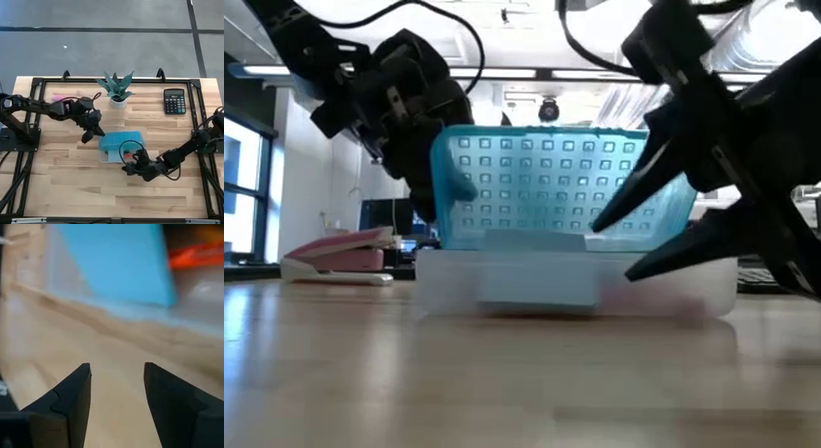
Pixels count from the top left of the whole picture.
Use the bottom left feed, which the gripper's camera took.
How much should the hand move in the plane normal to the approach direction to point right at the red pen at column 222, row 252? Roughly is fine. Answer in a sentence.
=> Adjust 5 cm right and 6 cm up.
